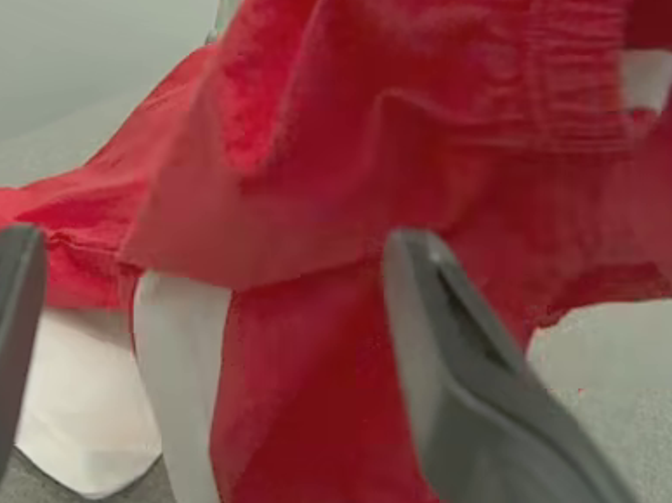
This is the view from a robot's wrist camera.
Estimate depth: the surface at column 70, row 9. Give it in centimeters. Answer in a sentence.
The surface at column 70, row 9 sits about 101.7 cm away.
Given the surface at column 72, row 366 and the surface at column 106, row 158, return the one farther from the camera. Answer in a sentence.
The surface at column 106, row 158 is deeper.
Distance of the surface at column 66, row 274 from the lens in centimeters? Tell me briefly.
Estimated at 35.6 cm.
Okay, the surface at column 488, row 196 versus the surface at column 586, row 359: which one's closer to the camera? Tell me briefly.
Going with the surface at column 488, row 196.
Work out how far the surface at column 92, row 389 is from the camera's viewpoint. Give it in centimeters. Tell me briefly.
34.6 cm.
What is the direct line distance between the surface at column 488, row 196 and the surface at column 106, row 158 in centimeters? Tell me briefly.
Somewhere around 29.1 cm.
